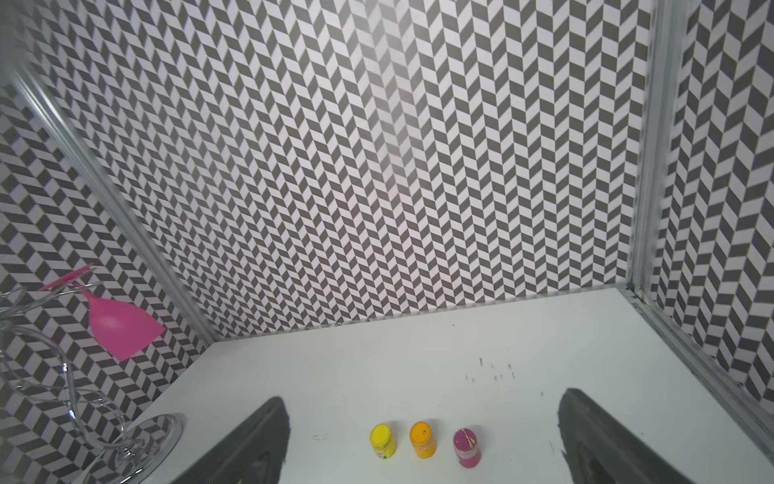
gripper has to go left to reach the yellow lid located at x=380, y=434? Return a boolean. true
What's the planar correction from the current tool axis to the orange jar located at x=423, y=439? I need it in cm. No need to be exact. 2 cm to the right, then 31 cm down
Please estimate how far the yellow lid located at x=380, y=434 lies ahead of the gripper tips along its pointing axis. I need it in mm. 188 mm
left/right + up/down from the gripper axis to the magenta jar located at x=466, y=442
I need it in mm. 77 mm to the right, then 298 mm down
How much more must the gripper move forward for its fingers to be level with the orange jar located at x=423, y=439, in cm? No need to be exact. 18 cm
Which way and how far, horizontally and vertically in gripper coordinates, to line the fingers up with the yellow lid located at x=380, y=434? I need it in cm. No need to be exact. 4 cm to the left, then 32 cm down
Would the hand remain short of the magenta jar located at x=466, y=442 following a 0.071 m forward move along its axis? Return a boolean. true
